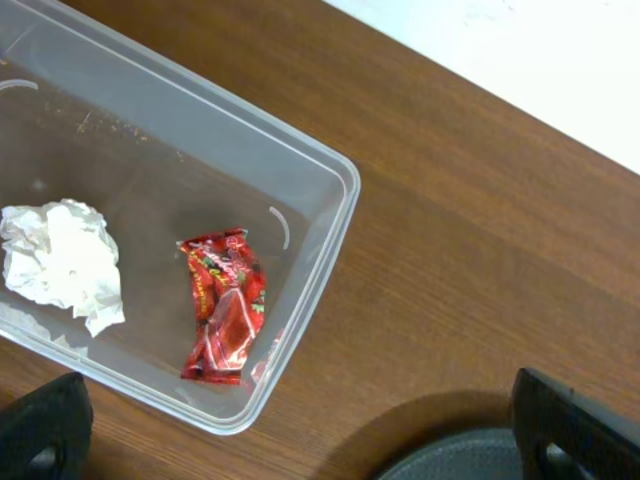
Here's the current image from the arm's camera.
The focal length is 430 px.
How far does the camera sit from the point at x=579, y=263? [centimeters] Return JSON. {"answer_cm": 43.6}
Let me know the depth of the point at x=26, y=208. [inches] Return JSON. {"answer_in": 11.8}
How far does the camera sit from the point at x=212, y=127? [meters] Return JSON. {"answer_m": 0.315}
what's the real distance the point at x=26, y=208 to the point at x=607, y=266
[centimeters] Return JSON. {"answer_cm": 52.2}
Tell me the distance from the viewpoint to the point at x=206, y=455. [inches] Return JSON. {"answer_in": 12.3}
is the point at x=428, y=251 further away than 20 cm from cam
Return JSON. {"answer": true}
